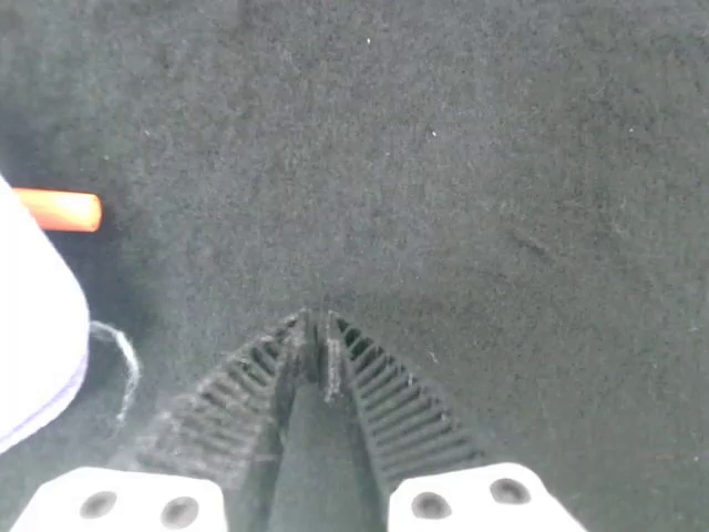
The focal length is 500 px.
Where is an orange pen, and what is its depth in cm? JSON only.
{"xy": [58, 211], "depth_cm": 13.6}
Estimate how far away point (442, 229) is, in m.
0.15
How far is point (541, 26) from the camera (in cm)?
16.3
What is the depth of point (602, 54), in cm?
16.5
